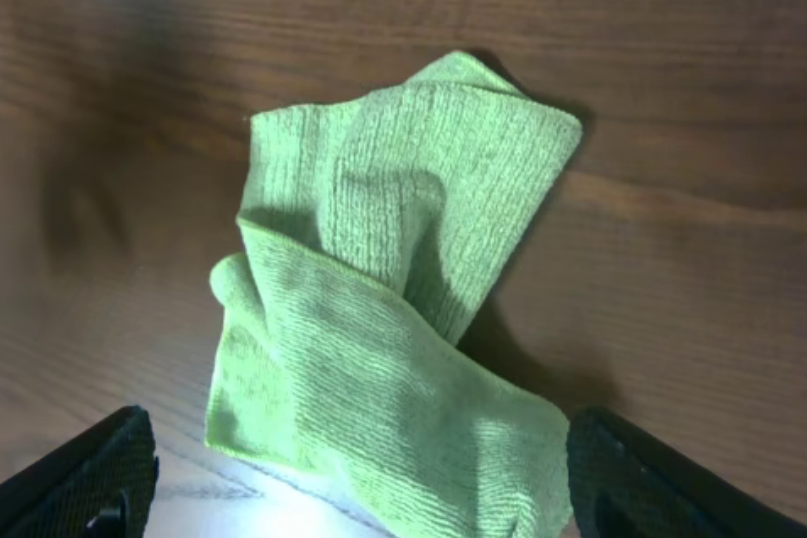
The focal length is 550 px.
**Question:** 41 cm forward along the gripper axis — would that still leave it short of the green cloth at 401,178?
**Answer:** no

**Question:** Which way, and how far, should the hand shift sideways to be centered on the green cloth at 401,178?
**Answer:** right by 2.2 cm

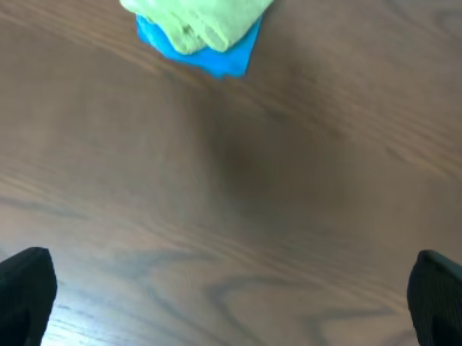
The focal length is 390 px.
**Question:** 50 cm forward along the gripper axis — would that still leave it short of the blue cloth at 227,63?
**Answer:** no

